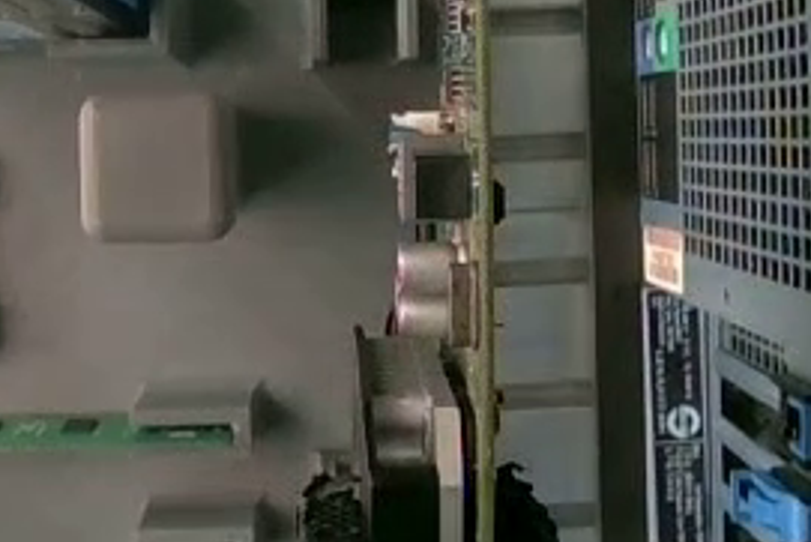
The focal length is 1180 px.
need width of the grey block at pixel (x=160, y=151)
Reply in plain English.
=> In reality, the grey block at pixel (x=160, y=151) is 29mm wide.
